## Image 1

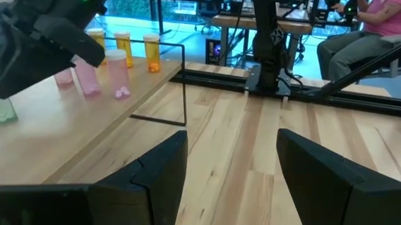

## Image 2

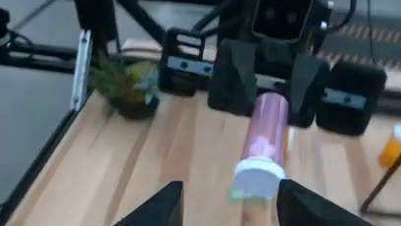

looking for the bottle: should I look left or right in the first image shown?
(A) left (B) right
A
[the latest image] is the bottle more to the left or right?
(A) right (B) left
A
